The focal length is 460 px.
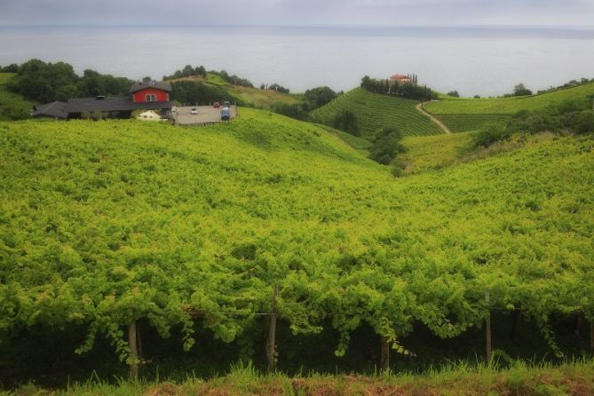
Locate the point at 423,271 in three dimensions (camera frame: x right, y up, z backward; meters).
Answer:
(3.26, -1.89, -11.97)

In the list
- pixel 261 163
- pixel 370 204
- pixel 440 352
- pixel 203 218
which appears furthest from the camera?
pixel 261 163

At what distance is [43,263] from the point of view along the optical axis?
1139 centimetres

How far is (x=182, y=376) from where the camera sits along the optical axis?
31.7 ft

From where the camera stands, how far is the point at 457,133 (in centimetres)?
7694

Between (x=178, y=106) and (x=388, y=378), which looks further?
(x=178, y=106)

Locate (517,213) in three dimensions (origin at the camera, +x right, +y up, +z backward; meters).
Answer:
(8.98, -0.63, -18.89)

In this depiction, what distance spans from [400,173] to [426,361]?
31.4 metres

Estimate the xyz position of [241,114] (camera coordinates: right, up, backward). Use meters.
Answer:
(-5.97, 8.86, -49.47)

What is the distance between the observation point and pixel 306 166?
3397 centimetres

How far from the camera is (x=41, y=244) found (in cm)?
1298

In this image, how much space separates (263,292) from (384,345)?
2.90 meters

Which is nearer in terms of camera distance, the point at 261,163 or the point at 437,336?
the point at 437,336

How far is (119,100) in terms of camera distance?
58.0m

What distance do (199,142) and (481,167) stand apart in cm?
1901

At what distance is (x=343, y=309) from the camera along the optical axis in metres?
10.3

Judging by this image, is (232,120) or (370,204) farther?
(232,120)

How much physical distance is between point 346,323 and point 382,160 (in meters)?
50.6

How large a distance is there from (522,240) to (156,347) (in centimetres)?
1149

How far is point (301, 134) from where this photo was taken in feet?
153

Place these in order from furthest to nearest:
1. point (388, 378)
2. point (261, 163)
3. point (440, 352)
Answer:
point (261, 163), point (440, 352), point (388, 378)

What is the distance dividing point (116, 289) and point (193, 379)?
9.11 ft

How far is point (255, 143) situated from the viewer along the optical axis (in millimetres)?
39812
